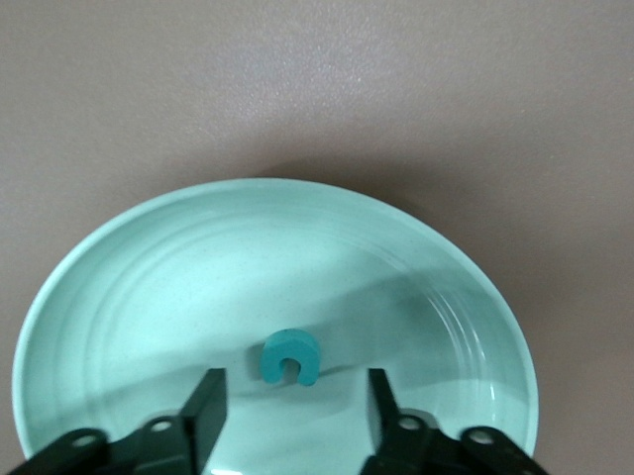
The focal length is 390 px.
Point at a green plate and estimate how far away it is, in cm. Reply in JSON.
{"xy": [148, 287], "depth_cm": 14.4}
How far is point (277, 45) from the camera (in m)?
0.130
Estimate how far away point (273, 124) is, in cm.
13.8
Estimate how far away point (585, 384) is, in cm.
16.7
